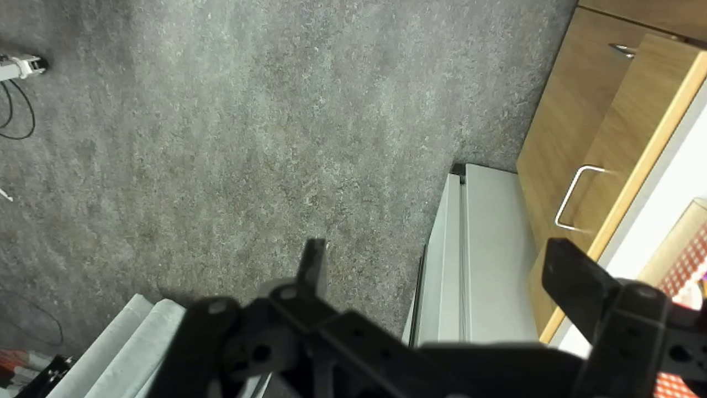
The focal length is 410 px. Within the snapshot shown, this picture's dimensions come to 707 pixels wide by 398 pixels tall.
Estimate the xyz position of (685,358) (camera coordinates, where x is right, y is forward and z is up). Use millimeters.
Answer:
(92, 113, -44)

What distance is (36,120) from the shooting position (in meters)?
1.83

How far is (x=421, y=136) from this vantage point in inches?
55.16

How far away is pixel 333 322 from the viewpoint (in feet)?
0.31

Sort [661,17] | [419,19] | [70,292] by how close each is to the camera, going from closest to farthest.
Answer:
[661,17], [419,19], [70,292]

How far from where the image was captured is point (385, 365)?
0.268 ft

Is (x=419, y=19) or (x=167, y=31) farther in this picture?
(x=167, y=31)

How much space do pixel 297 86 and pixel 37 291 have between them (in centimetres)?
228.9

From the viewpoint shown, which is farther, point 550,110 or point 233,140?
point 233,140

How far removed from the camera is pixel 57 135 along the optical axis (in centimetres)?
184.0

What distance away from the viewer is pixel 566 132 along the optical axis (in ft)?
2.76

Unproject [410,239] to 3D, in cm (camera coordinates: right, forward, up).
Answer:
(22.1, 162.6, -15.9)

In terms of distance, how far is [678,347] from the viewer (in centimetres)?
11.2

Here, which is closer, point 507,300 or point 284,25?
point 507,300

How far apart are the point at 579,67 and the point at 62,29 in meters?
1.79

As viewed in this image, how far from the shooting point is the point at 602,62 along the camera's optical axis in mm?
742

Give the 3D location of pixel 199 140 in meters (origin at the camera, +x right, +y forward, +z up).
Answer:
(-0.634, 1.654, 0.240)

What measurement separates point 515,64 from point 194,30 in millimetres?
1083

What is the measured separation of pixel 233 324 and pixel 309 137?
1445 mm

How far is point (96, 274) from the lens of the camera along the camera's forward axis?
2281 mm

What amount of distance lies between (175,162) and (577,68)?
1528 mm

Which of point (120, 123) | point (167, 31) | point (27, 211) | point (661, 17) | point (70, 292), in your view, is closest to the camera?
point (661, 17)

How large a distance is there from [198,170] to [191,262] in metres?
0.56
